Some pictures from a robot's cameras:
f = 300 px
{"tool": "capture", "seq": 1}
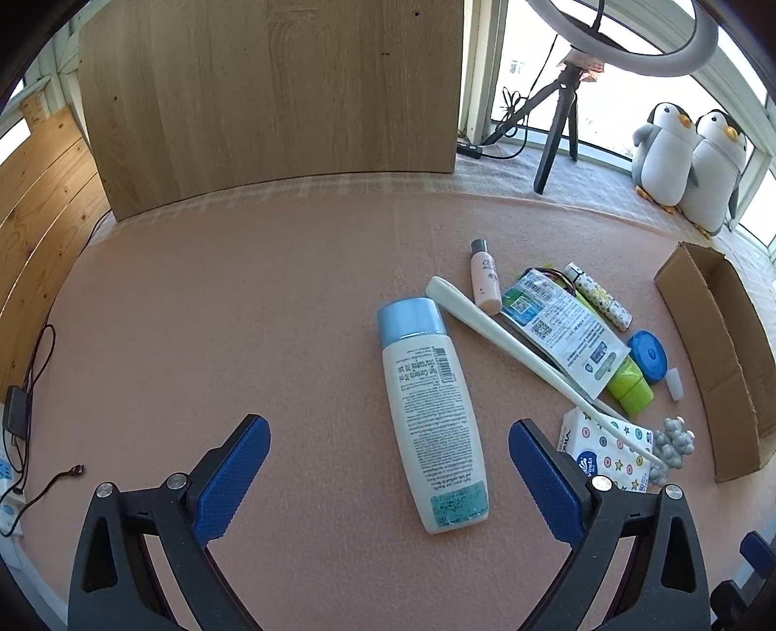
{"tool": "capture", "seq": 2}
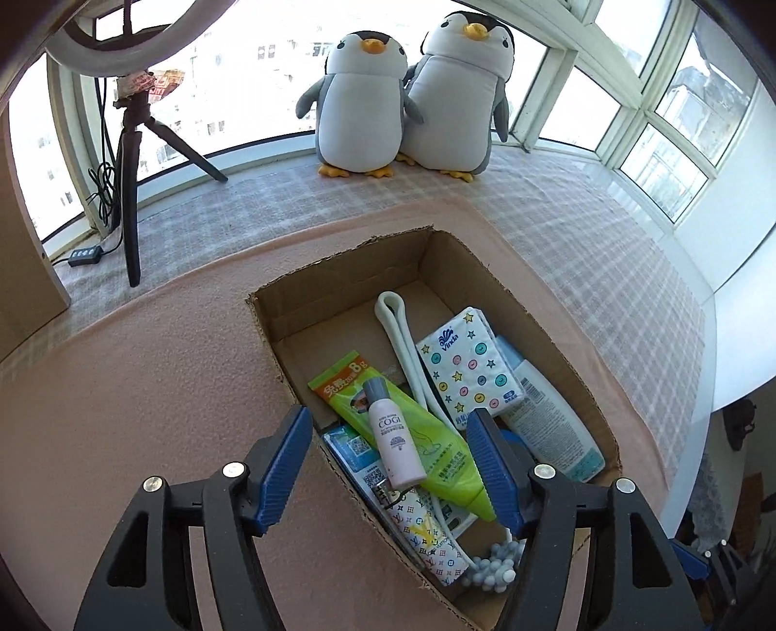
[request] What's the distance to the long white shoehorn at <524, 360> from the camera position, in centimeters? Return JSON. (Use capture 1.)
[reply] {"answer_cm": 20.1}
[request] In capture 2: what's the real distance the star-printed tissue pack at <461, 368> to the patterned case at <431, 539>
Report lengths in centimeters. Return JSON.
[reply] {"answer_cm": 12.6}
